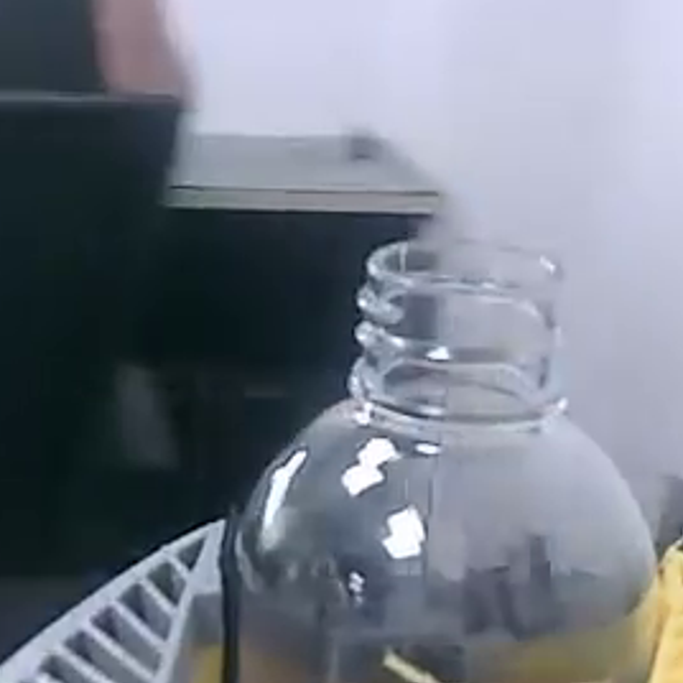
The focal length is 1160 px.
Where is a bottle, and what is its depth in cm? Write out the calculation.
Location: (444, 523)
Edges: (235, 605), (656, 605)
Size in the image = 656 - 235 = 421 px
Physical size: about 4.2 cm
Depth = focal length * physical size / size in the image = 1160 * 4.2 / 421 = 11.6 cm
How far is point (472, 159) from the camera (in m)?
2.112
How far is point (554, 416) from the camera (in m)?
0.115
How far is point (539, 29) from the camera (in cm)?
192.4
